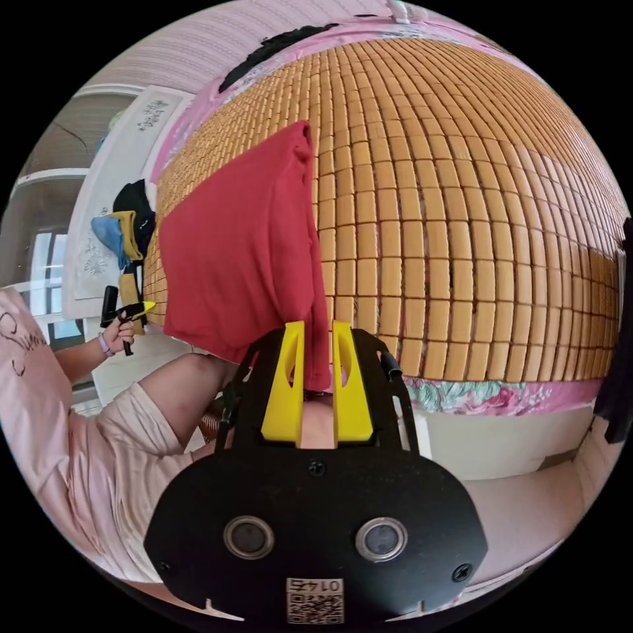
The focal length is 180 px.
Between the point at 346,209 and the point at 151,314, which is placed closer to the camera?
the point at 346,209

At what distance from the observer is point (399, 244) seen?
177 millimetres

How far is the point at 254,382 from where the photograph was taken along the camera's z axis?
7.7cm

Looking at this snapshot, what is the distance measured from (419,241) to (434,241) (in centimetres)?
1.6

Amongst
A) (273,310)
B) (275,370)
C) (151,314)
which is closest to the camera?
(275,370)

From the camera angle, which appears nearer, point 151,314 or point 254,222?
point 254,222

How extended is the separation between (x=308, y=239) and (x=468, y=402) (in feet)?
0.892

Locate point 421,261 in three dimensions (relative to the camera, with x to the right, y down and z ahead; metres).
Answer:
(0.109, -0.064, 0.168)

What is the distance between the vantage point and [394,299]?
186mm

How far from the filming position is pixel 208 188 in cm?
24.1

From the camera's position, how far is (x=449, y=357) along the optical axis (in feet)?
0.537

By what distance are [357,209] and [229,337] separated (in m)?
0.256

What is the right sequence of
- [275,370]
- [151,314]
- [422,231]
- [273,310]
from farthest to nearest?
[151,314], [273,310], [422,231], [275,370]

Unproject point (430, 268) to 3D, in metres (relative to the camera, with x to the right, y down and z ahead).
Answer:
(0.117, -0.056, 0.165)

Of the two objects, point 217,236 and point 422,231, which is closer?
point 422,231

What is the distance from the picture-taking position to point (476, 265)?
0.461ft

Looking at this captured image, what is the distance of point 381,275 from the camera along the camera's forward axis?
0.190 meters

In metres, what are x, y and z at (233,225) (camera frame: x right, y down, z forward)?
(-0.115, -0.133, 0.219)

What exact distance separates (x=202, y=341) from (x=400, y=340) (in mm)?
354

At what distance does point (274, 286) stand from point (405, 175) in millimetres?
202

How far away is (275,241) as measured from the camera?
184mm

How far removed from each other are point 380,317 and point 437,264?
3.29 inches

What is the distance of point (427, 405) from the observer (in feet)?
0.632
